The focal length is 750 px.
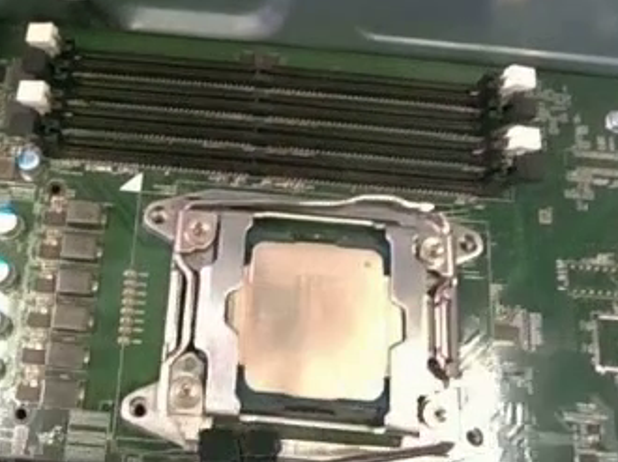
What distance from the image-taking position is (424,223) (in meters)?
0.231

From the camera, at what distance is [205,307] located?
21.1 cm

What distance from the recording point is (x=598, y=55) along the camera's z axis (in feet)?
0.832

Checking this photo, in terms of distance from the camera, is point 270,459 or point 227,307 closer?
point 270,459

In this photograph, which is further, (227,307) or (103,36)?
(103,36)

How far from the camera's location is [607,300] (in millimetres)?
240

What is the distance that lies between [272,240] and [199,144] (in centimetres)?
3.8

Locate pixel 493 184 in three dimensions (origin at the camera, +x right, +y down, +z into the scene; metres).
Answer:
(0.055, -0.014, 0.234)

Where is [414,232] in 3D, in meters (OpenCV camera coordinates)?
(0.030, 0.000, 0.227)

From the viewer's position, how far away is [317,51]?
9.69 inches

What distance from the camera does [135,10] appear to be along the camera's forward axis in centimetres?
23.3

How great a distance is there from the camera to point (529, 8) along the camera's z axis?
0.229 metres

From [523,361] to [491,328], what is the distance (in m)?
0.013

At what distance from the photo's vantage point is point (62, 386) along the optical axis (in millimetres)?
200

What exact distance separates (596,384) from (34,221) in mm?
171

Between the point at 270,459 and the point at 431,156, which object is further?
the point at 431,156

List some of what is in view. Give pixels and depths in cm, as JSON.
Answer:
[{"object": "thin locking lever", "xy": [373, 453], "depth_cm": 21.2}, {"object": "cpu cover", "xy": [308, 216], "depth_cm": 22.3}]

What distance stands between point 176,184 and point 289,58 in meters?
0.057
